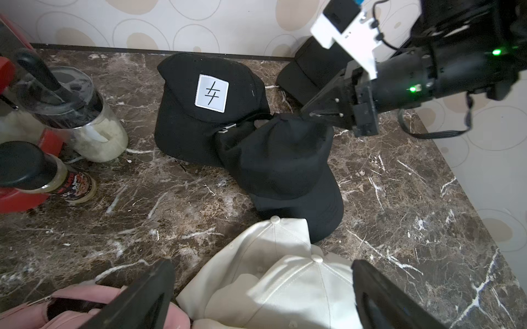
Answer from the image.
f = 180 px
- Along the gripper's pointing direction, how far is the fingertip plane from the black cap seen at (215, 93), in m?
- Roughly 0.266 metres
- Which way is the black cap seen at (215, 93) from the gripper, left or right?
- Left
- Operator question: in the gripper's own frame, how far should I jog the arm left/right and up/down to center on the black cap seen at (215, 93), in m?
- 0.078 metres to the left, then 0.047 metres up
